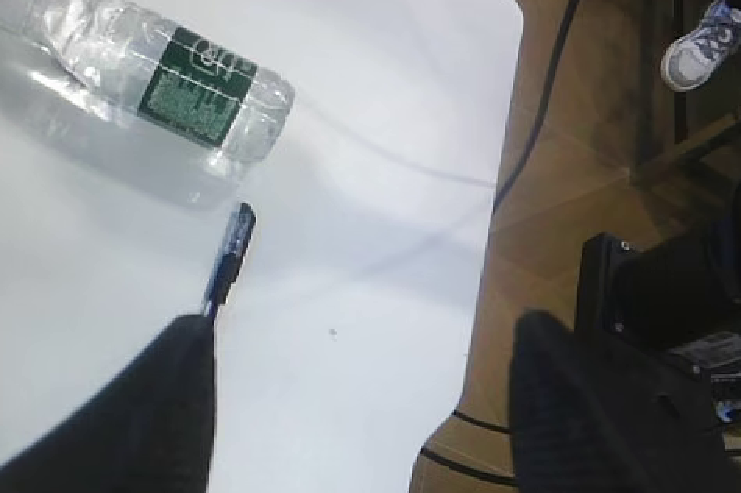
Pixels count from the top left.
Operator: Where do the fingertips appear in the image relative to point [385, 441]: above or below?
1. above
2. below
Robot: 1
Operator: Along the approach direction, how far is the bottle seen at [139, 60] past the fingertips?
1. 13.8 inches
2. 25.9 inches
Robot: 1
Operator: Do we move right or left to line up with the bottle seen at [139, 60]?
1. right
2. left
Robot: 2
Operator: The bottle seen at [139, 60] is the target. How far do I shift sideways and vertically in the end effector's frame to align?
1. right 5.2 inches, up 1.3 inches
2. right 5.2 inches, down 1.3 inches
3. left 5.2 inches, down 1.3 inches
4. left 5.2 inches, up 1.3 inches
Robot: 3
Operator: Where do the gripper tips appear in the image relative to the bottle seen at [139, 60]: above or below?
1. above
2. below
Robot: 2
